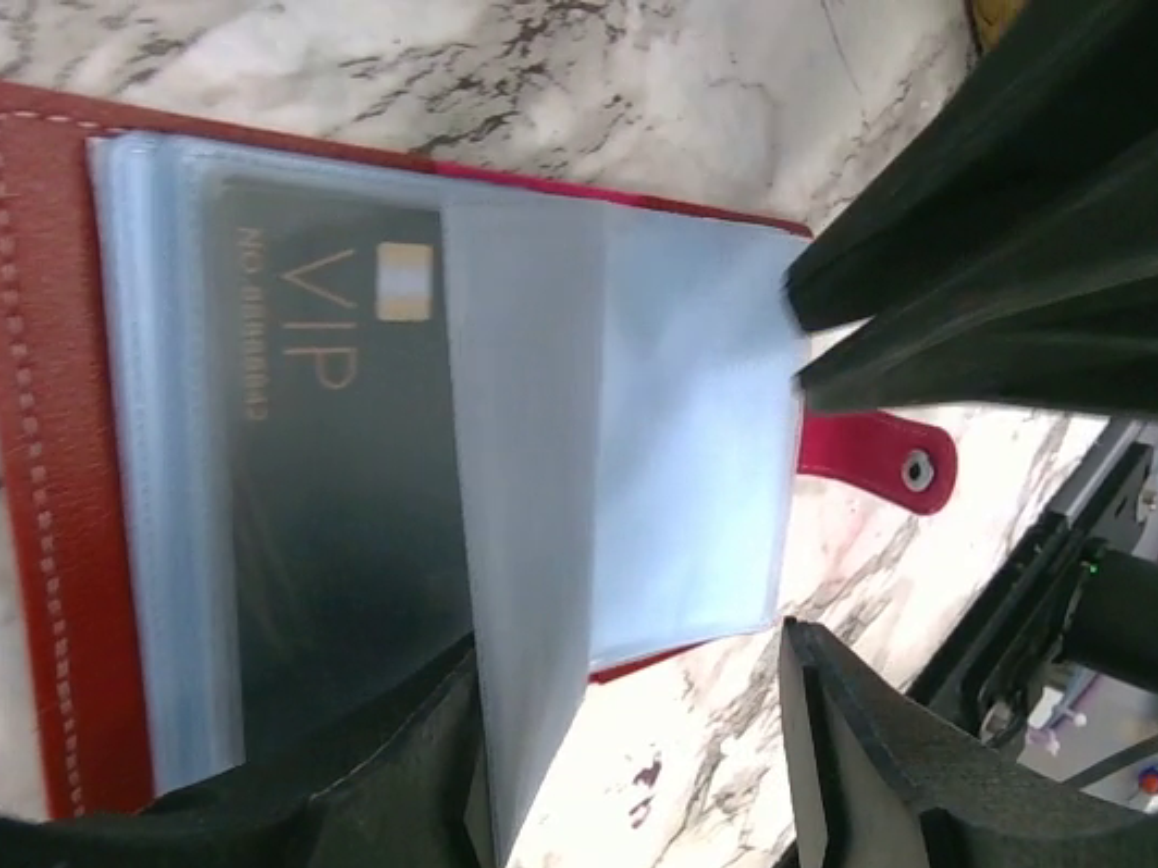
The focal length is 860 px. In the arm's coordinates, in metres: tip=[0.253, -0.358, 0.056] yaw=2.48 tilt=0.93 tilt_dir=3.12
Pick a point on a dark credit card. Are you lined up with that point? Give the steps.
Dark credit card: at (329, 316)
Where the gripper would land if it went straight down: (574, 603)
Error right in the image ≈ -0.038 m
Error up in the image ≈ 0.057 m
Image right, in the arm's axes = (cos(yaw), sin(yaw)) = (cos(2.48), sin(2.48)) = (-0.789, 0.614)
Image up, in the arm's axes = (-sin(yaw), cos(yaw)) = (-0.614, -0.789)
Move = error right × image right + error up × image up = -0.038 × (-0.789, 0.614) + 0.057 × (-0.614, -0.789) = (-0.005, -0.068) m
Target = tip + move = (0.253, -0.358) + (-0.005, -0.068) = (0.248, -0.426) m
Distance to move = √((-0.005)² + (-0.068)²) = 0.068 m
Lined up (within 0.02 m)? 0.068 ≥ 0.02, so no
